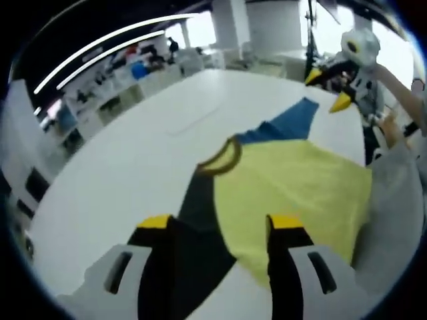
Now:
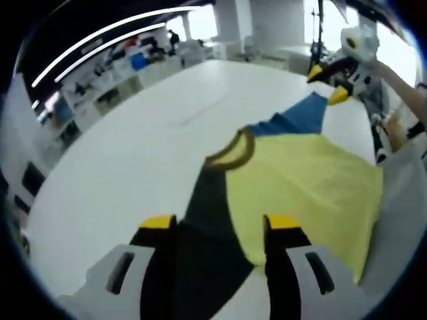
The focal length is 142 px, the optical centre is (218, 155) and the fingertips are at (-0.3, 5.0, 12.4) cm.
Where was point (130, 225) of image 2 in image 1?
[127, 226]
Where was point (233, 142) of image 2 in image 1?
[221, 150]
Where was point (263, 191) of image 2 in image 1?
[247, 194]
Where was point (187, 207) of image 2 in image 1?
[180, 207]
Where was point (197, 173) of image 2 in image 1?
[189, 179]
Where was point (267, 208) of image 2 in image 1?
[252, 210]
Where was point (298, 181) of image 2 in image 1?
[282, 185]
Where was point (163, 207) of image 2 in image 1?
[159, 208]
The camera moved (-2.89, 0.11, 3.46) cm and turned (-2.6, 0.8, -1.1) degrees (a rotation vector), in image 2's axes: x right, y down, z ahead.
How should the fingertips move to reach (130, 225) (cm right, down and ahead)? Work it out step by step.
In image 1: (127, 226)
Lens distortion: too large to triangulate
Estimated depth: about 22.1 cm
Right of the camera: about -17.8 cm
Down from the camera: about 14.0 cm
Offset = (right, down, depth) - fingertips = (-17.8, 14.0, 22.1) - (-0.3, 5.0, 12.4) = (-17.5, 9.0, 9.7) cm
Would closing now pinch that exact spot? no
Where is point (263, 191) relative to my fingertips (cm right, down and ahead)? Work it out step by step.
In image 1: (247, 194)
Lens distortion: too large to triangulate
Estimated depth: about 24.1 cm
Right of the camera: about 8.1 cm
Down from the camera: about 6.4 cm
Offset = (right, down, depth) - fingertips = (8.1, 6.4, 24.1) - (-0.3, 5.0, 12.4) = (8.4, 1.4, 11.7) cm
Would closing now pinch that exact spot? no
